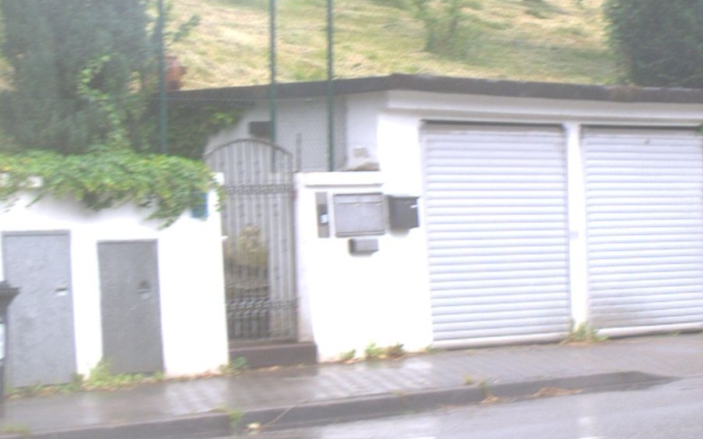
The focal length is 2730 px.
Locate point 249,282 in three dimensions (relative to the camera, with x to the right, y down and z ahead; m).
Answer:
(-0.86, 0.52, 22.98)

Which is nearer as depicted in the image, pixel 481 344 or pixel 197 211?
pixel 197 211

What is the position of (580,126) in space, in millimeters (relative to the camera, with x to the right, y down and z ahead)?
(2271, -919, 27245)

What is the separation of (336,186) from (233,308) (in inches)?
73.9

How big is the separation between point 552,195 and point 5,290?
854cm

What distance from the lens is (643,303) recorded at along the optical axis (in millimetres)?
27832

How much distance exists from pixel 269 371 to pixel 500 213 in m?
3.96

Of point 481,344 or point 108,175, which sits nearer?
point 108,175

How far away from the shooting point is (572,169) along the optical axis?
88.9 feet

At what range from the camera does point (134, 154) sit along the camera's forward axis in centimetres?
2185

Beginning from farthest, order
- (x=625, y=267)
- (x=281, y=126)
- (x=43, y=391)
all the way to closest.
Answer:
(x=625, y=267) > (x=281, y=126) > (x=43, y=391)

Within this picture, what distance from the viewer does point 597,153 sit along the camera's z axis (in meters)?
27.4

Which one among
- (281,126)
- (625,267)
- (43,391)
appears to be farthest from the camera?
(625,267)

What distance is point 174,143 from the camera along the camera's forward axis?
1043 inches

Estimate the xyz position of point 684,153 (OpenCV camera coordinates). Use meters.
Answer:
(3.46, -0.69, 28.62)

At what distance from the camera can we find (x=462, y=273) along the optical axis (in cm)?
2571

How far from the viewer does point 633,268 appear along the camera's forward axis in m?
27.8

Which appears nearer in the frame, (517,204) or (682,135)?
(517,204)

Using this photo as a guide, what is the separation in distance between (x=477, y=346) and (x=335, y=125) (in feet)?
8.07

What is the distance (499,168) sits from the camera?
26061 millimetres

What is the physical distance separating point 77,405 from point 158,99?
6.48 metres

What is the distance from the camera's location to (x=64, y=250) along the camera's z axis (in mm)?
21209

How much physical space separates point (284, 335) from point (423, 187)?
7.55 ft
